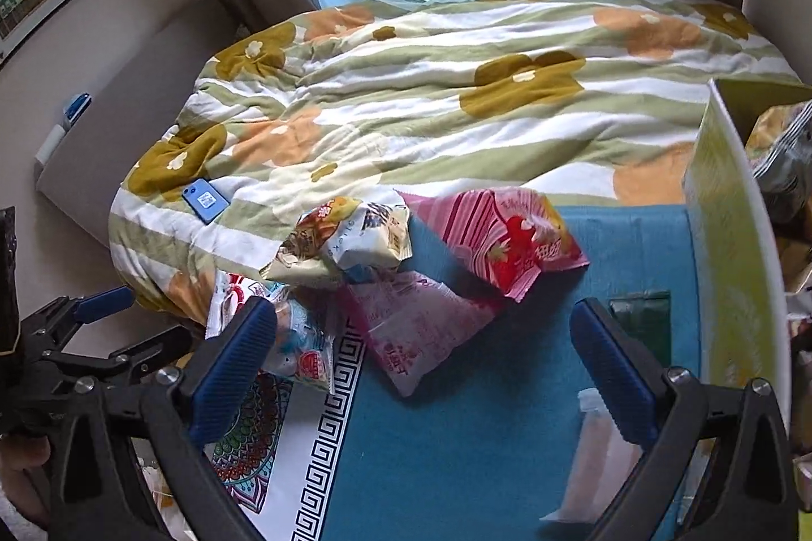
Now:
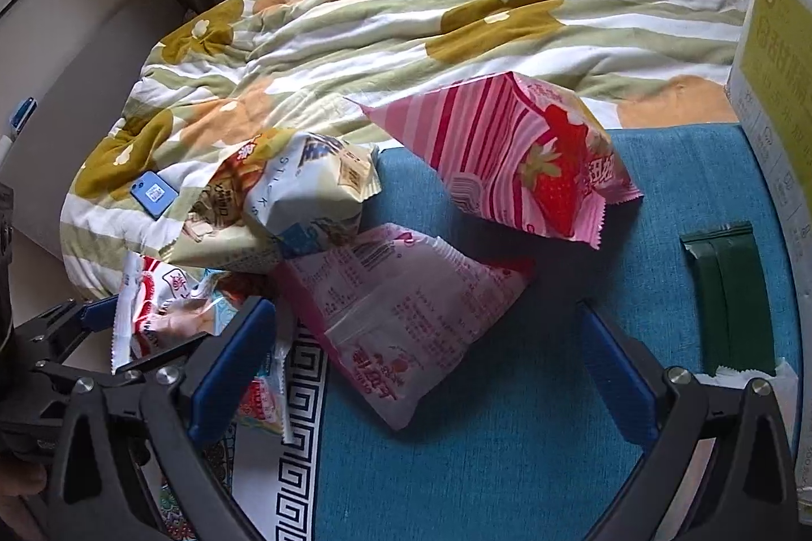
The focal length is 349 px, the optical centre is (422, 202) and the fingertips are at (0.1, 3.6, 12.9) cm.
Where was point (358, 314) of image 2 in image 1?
[390, 322]
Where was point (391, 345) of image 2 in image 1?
[408, 341]
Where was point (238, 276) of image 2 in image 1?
[304, 289]
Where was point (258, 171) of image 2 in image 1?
[333, 227]
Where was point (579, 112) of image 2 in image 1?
[542, 211]
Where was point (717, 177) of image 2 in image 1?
[653, 253]
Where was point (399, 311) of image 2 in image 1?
[414, 323]
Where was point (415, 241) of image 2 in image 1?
[428, 284]
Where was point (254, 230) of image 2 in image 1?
[327, 264]
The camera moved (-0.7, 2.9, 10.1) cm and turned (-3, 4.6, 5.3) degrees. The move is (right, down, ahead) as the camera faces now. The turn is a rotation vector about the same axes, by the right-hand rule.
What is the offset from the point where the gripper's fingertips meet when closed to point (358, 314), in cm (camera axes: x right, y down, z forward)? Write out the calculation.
Match in image 1: (390, 322)
Lens distortion: too large to triangulate
Depth by eye ≈ 13.9 cm
Right of the camera ≈ -2.7 cm
Down from the camera ≈ 4.7 cm
From the fingertips = (right, down, depth) - fingertips = (-2.7, 4.7, 13.9) - (0.1, 3.6, 12.9) = (-2.8, 1.1, 1.0) cm
If I closed now, would that point be between the fingertips? maybe
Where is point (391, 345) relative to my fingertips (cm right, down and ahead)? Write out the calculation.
Match in image 1: (408, 341)
Lens distortion: too large to triangulate
Depth by eye ≈ 13.4 cm
Right of the camera ≈ -1.3 cm
Down from the camera ≈ 5.9 cm
From the fingertips = (right, down, depth) - fingertips = (-1.3, 5.9, 13.4) - (0.1, 3.6, 12.9) = (-1.4, 2.3, 0.5) cm
If I closed now, would that point be between the fingertips? no
